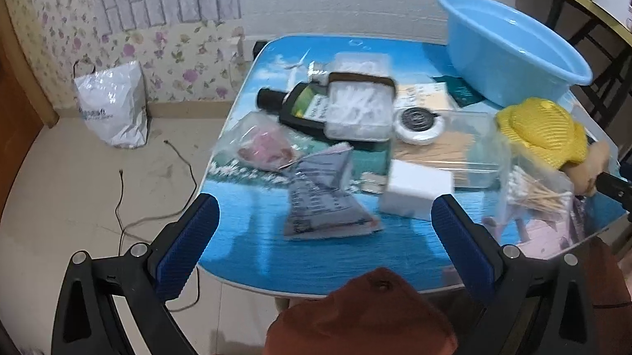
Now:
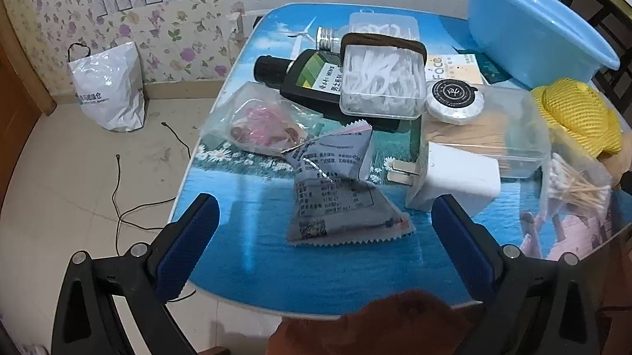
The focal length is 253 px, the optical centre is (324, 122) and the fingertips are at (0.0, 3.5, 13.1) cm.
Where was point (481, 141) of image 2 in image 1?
[443, 158]
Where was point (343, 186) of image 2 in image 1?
[326, 193]
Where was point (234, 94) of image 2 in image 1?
[241, 121]
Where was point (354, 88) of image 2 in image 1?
[336, 118]
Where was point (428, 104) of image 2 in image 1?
[394, 129]
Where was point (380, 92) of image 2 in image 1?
[357, 120]
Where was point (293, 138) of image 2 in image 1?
[288, 157]
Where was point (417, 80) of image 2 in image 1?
[387, 110]
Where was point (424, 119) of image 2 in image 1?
[393, 141]
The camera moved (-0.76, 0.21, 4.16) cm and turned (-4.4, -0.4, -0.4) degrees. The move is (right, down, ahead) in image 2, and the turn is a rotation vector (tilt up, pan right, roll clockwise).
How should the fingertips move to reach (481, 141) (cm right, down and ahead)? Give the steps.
In image 1: (443, 158)
Lens distortion: too large to triangulate
Depth by eye ≈ 14.1 cm
Right of the camera ≈ 10.2 cm
Down from the camera ≈ 1.2 cm
From the fingertips = (right, down, depth) - fingertips = (10.2, 1.2, 14.1) - (0.0, 3.5, 13.1) = (10.2, -2.3, 1.0) cm
If I closed now, would that point be between the fingertips? no
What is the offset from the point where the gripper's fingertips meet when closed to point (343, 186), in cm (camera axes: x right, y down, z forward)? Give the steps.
In image 1: (326, 193)
Lens distortion: small
With the camera's turn undone = (326, 193) rotated by (4.4, 0.4, 0.4) degrees = (327, 172)
Parallax in x = 327 - 343 = -16 px
Pixels from centre = 327 - 324 = 3 px
Depth = (focal length × move right - pixels from centre × move ahead) / parallax = (253 × (-0.76) - 3 × 4.16) / (-16) = (-192.28 - 12.48) / (-16) = -204.76 / (-16) = 12.8 cm
Right of the camera = (x - centre x) × depth / focal length = (343 - 324) × 12.8 / 253 = 1.0 cm
Down from the camera = (y - centre y) × depth / focal length = (186 - 122) × 12.8 / 253 = 3.2 cm
From the fingertips = (right, down, depth) - fingertips = (1.0, 3.2, 12.8) - (0.0, 3.5, 13.1) = (1.0, -0.3, -0.3) cm
If I closed now, would that point be between the fingertips? yes
